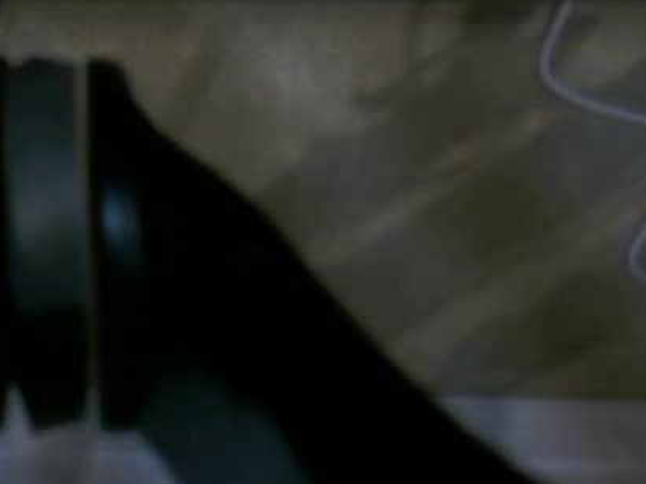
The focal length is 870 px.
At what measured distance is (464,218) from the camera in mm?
975

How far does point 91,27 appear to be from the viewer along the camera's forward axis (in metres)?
0.699

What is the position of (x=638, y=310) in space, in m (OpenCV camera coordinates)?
(0.347, 0.076, 1.157)

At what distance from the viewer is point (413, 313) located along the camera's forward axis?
1081 millimetres

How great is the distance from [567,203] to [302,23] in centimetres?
38.0

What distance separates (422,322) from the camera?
1.095 m

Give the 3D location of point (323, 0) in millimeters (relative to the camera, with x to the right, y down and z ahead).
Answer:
(-3, -199, 735)

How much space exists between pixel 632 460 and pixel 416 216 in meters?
0.541

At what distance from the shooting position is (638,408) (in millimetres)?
1334

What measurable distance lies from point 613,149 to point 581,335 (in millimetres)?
307

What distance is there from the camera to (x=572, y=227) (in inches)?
40.25

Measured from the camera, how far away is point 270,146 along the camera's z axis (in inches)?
33.17

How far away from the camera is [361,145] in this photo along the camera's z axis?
865 millimetres

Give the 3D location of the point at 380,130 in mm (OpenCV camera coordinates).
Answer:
(47, -105, 860)

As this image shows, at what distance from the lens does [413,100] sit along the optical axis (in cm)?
83.9
